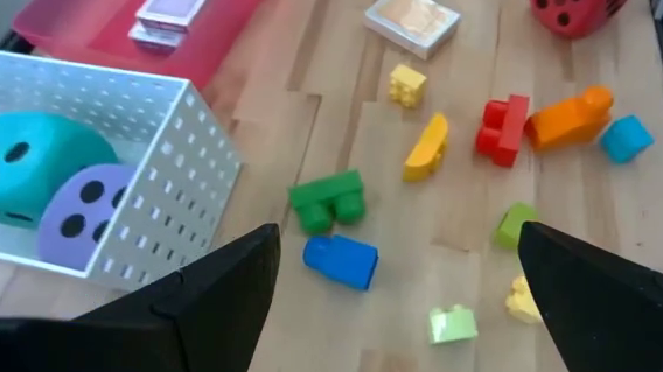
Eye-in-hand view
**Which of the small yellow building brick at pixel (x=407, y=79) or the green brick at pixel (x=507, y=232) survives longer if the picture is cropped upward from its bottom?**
The small yellow building brick.

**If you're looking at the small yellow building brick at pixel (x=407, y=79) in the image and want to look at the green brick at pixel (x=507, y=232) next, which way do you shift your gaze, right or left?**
Right.

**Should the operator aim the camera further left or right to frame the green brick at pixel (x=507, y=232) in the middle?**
Right.

